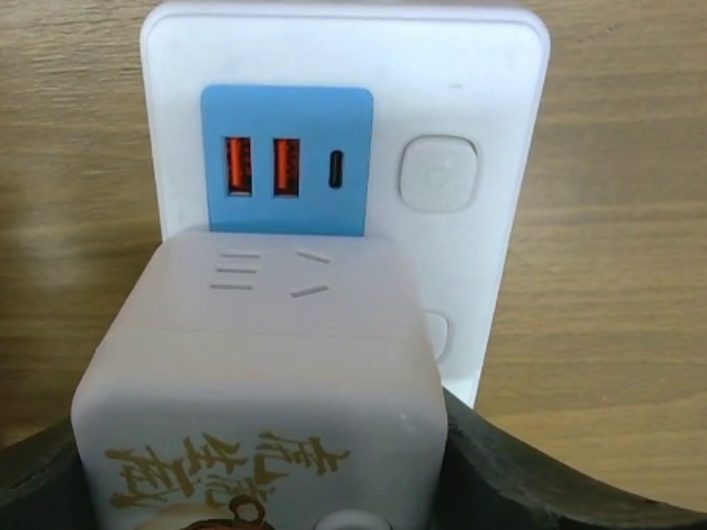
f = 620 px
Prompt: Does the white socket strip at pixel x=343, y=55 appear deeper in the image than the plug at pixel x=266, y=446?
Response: Yes

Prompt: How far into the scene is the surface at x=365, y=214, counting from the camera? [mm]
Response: 134

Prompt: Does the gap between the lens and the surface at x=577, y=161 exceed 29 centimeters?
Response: No

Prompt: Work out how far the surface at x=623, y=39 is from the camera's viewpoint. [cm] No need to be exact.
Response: 15

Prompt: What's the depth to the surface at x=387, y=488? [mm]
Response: 93

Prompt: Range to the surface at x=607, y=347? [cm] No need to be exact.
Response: 20

